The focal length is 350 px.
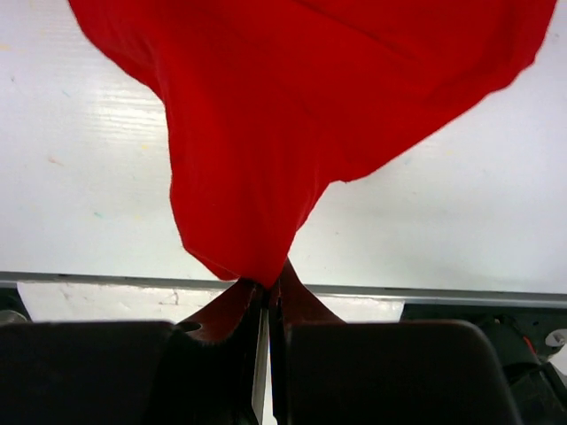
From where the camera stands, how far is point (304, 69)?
24.6 centimetres

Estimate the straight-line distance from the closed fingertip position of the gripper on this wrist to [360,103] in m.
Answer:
0.158

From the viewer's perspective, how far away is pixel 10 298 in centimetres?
36.1

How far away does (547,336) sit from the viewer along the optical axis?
390 mm

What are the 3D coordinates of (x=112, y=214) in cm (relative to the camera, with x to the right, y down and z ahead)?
(-15.4, 0.0, 31.0)

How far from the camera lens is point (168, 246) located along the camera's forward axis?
329mm

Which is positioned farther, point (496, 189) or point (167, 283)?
point (167, 283)

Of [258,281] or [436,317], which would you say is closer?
[258,281]

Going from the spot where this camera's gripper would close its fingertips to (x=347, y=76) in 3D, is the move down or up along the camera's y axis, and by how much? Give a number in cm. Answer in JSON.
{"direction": "up", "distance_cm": 11.7}

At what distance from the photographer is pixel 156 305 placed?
36.8 centimetres

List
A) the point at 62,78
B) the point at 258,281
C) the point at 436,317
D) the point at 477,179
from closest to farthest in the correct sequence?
the point at 258,281 → the point at 62,78 → the point at 477,179 → the point at 436,317

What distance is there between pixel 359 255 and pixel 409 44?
18.5 cm

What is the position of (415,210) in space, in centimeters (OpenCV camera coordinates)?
(11.5, -0.4, 30.7)

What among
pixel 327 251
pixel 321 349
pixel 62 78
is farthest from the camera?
pixel 327 251

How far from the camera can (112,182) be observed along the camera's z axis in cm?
29.3

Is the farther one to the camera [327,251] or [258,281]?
[327,251]

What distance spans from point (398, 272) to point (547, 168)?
15.4cm

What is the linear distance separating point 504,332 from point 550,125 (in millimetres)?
213

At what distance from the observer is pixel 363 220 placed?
0.313 m

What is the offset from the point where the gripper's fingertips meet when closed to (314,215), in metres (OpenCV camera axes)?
(0.031, -0.019, 0.161)

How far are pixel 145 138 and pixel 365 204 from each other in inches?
7.40

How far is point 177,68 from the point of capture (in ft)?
0.746

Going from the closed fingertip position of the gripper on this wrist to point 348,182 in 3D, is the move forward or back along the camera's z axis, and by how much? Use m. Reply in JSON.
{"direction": "forward", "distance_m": 0.144}

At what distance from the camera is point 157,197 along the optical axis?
0.300 meters

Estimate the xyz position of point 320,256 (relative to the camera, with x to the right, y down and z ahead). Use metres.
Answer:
(0.033, 0.039, 0.335)

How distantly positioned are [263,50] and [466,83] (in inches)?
5.68

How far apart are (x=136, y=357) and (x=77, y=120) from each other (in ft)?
0.941
